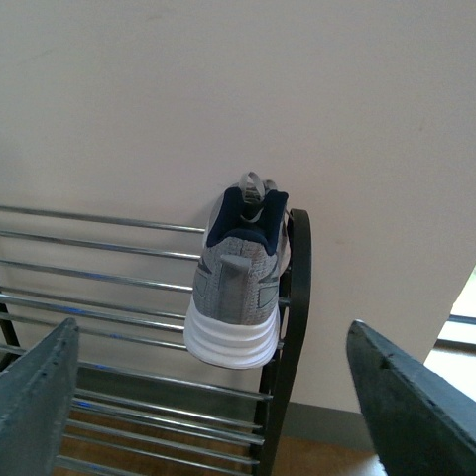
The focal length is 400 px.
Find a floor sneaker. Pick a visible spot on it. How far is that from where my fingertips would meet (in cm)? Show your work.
Where the fingertips would meet: pixel (211, 331), depth ≈ 10.0 cm
Floor sneaker: pixel (232, 322), depth ≈ 30.4 cm
Ahead = object depth − fingertip depth = 30.4 − 10.0 = 20.4 cm
Right of the fingertips ≈ 3.2 cm
Down from the fingertips ≈ 3.9 cm
Distance = √(ahead² + right² + down²) = √(20.4² + 3.2² + 3.9²) = 21.0 cm
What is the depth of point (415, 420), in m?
0.075
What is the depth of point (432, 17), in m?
0.404
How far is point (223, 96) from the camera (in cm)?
48.0
